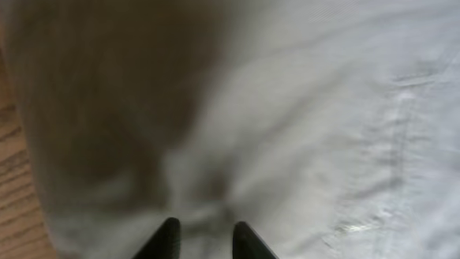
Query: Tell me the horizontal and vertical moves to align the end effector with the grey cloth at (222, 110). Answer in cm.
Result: 0.7 cm to the right and 3.4 cm up
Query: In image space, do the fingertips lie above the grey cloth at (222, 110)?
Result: no
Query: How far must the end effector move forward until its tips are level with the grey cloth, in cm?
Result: 3.6 cm
